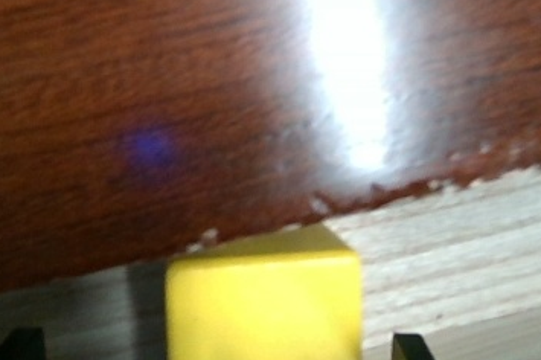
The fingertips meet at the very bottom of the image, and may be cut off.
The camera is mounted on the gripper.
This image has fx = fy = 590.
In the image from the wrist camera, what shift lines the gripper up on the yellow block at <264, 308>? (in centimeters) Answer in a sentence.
The alignment correction needed for the yellow block at <264, 308> in the tool frame is 1.1 cm right and 1.9 cm up.

